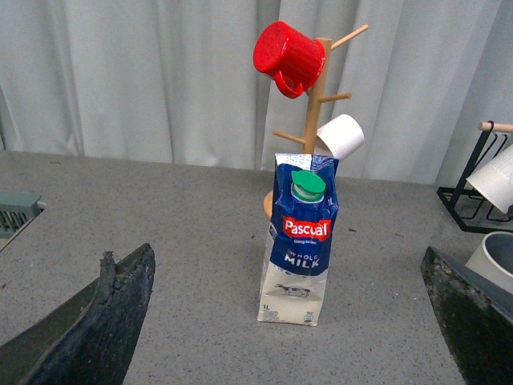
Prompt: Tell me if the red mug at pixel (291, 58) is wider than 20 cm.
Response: No.

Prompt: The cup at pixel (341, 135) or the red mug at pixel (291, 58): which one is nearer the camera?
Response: red mug

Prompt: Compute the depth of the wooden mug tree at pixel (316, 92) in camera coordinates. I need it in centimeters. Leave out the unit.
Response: 46.6

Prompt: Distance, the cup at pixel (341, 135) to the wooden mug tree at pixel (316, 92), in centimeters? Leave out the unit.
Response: 8.5

